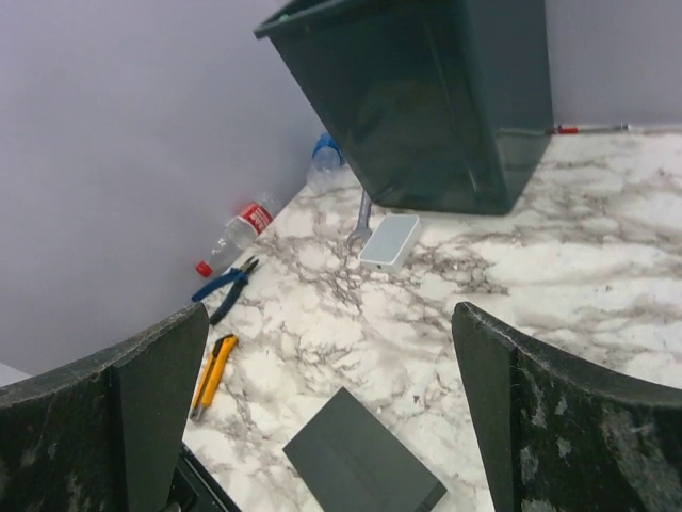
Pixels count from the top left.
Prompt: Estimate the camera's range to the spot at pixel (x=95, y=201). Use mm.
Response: 708 millimetres

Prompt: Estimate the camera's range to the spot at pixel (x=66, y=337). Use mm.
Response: 718 millimetres

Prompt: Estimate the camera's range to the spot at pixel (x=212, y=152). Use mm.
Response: 830 millimetres

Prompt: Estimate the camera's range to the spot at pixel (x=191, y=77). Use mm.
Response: 776 millimetres

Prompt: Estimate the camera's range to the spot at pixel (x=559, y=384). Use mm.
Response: 76 millimetres

